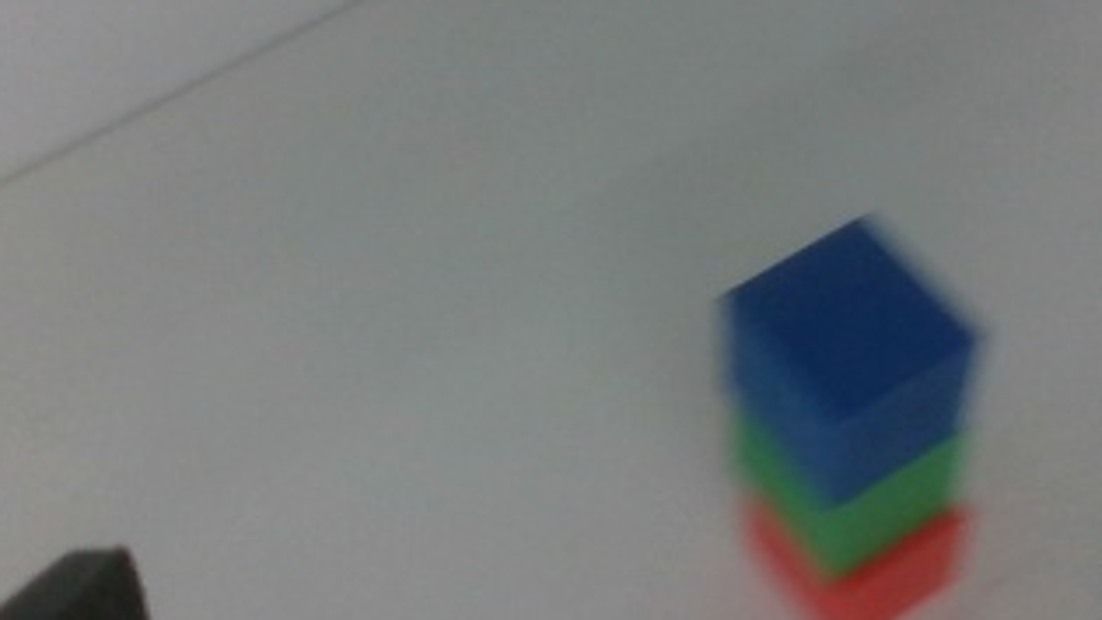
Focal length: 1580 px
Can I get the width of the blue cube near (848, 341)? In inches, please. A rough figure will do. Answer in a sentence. It measures about 2 in.
